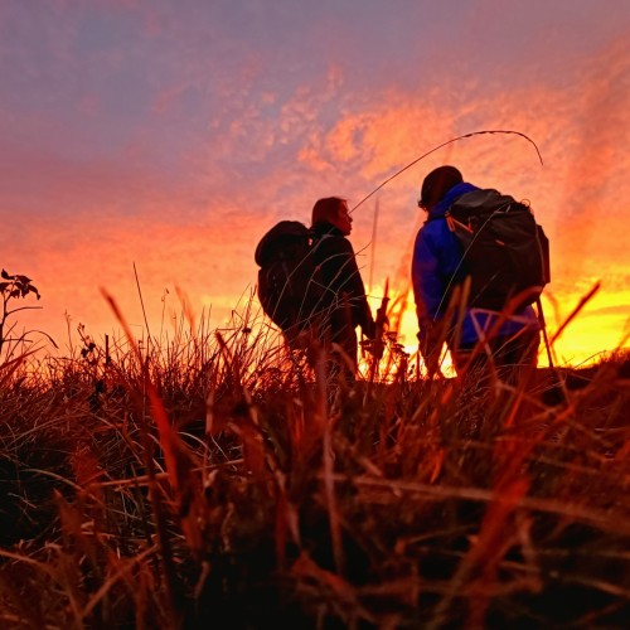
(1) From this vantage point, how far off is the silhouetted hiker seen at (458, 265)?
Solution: I'd say 4.66 m.
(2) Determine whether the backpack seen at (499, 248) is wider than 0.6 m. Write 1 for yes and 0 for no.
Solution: 0
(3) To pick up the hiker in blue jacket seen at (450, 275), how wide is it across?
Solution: Probably around 0.54 m.
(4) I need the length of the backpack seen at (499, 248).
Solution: close to 0.57 m
